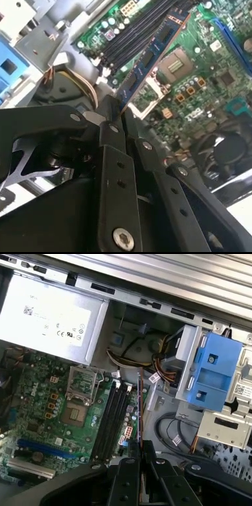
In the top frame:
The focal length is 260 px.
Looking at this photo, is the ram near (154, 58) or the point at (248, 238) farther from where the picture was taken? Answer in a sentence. Between the point at (248, 238) and the ram near (154, 58), the one that lies farther from the camera is the ram near (154, 58).
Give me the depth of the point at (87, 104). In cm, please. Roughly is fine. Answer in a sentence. The estimated depth of the point at (87, 104) from the camera is 41 centimeters.
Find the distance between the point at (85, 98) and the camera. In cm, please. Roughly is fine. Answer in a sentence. In this image, the depth of the point at (85, 98) is roughly 40 centimeters.
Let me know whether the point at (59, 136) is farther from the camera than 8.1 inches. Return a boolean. False
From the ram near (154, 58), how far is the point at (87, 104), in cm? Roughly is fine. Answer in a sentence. In the real scene, the ram near (154, 58) and the point at (87, 104) are separated by 27 centimeters, point to point.
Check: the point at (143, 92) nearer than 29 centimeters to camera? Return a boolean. False
